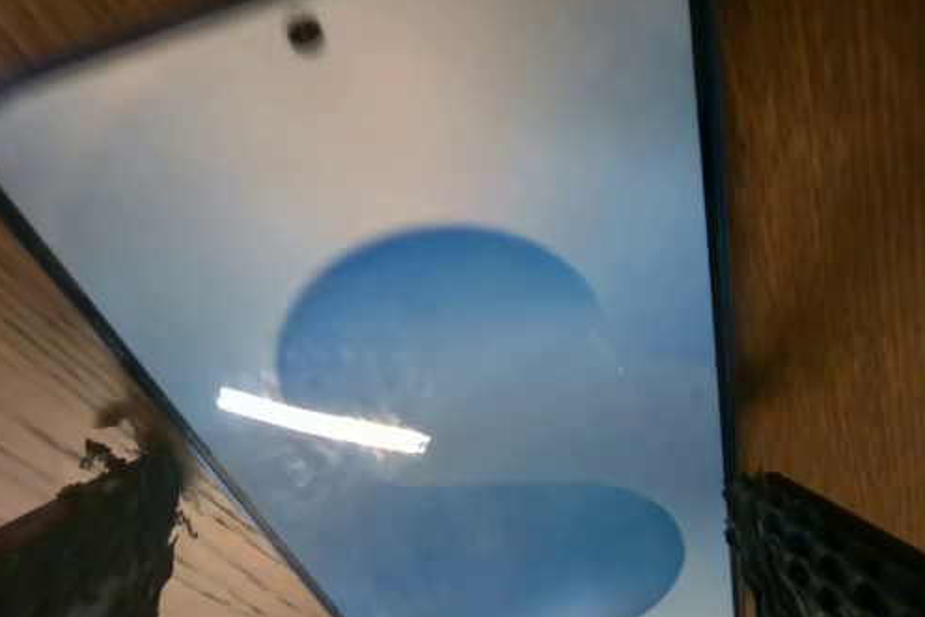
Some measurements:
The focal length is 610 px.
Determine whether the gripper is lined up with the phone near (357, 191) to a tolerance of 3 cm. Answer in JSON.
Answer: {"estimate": false}
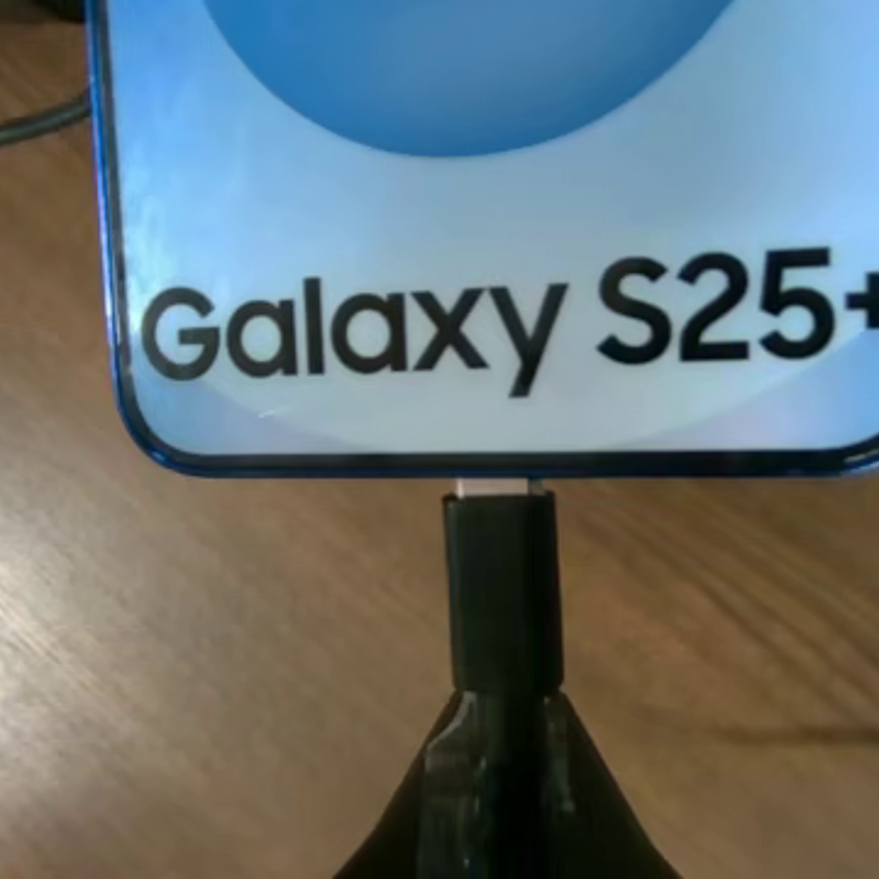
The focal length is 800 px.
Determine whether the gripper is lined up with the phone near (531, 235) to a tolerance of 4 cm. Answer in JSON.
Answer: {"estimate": false}
